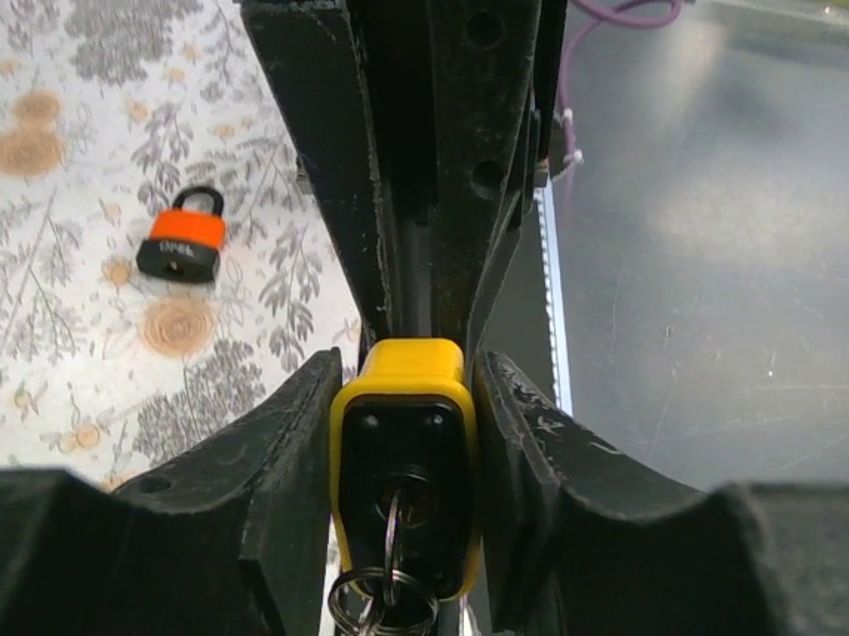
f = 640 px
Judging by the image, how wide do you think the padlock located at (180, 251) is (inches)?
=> 1.7 in
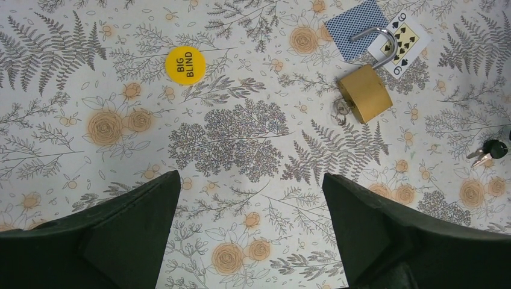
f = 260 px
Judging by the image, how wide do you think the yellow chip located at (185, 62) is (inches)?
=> 2.0 in
